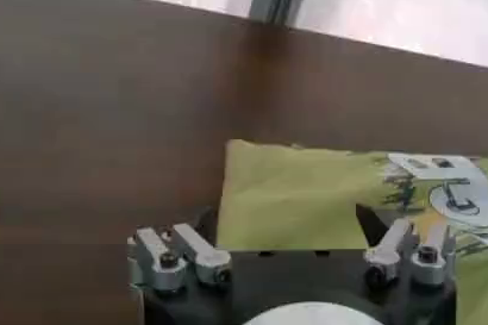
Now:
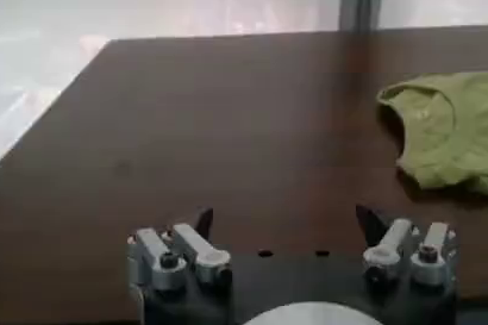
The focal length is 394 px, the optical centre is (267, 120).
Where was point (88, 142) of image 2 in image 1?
out of view
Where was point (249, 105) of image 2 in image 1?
[89, 129]
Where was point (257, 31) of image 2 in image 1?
out of view
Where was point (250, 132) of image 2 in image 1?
[72, 189]
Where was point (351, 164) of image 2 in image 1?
hidden
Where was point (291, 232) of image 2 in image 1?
out of view
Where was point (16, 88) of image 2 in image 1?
out of view
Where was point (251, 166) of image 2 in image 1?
[49, 269]
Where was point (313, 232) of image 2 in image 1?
out of view
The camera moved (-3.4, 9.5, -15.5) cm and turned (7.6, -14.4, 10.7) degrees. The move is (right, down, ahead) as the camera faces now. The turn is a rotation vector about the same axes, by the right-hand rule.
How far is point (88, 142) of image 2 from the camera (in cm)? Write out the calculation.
Same point in image 1: out of view, so can't triangulate
Depth: about 45.3 cm
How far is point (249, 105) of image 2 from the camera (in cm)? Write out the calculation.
Same point in image 1: (89, 129)
Lens distortion: small
Without the rotation = (89, 129) rotated by (-7.6, 14.4, -10.7) degrees = (205, 201)
Shift in y = 201 - 105 = 96 px
Pixels from centre = 201 - 120 = 81 px
Depth = (focal length * move down - pixels from centre * move ahead) / shift = (394 * 9.5 - 81 * (-15.5)) / 96 = (3743 - (-1255.5)) / 96 = 4998.5 / 96 = 52.1 cm
